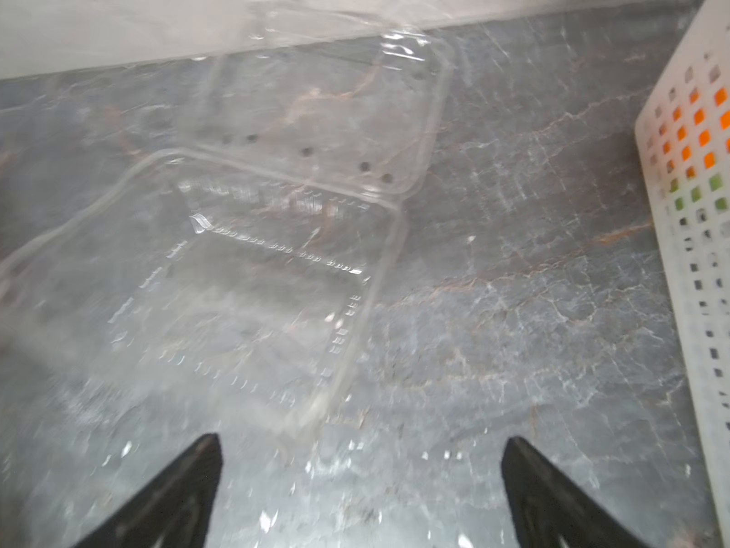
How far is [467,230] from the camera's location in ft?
0.689

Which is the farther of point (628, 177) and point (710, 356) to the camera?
point (628, 177)

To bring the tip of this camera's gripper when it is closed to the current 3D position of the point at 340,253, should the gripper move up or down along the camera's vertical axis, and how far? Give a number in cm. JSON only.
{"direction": "up", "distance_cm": 6.4}

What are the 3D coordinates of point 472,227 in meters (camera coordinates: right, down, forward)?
(0.074, -0.030, 0.210)

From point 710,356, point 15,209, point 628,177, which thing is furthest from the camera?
point 15,209

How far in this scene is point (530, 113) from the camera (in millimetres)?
218

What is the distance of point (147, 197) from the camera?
23.9 centimetres

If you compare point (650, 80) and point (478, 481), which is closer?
point (478, 481)

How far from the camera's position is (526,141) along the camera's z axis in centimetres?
21.5

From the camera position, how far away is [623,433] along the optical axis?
0.599ft

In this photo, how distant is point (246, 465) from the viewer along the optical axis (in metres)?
0.202

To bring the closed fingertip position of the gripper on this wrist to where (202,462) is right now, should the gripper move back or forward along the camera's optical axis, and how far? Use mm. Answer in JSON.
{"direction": "back", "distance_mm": 17}

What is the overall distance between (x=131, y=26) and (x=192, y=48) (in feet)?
0.156

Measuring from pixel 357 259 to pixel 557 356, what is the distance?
0.142m

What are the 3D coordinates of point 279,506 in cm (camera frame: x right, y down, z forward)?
(-5.5, 13.9, 19.6)

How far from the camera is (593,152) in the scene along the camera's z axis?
20.9 cm

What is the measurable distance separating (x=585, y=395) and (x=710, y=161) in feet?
0.435

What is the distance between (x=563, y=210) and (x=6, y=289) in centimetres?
41.9

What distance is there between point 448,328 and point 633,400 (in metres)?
0.116

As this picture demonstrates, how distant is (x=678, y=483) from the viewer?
17.6cm

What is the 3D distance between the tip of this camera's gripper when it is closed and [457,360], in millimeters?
119

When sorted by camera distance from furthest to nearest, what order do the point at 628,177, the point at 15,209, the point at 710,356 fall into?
the point at 15,209 > the point at 628,177 > the point at 710,356

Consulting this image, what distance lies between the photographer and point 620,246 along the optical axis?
198 mm

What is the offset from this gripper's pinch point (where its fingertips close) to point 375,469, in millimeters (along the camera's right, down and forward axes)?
(5, 64, 99)

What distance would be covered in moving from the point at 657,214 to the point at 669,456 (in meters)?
0.135

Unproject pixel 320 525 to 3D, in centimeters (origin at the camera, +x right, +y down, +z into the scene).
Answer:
(-2.8, 14.7, 19.2)

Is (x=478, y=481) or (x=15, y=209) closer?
(x=478, y=481)
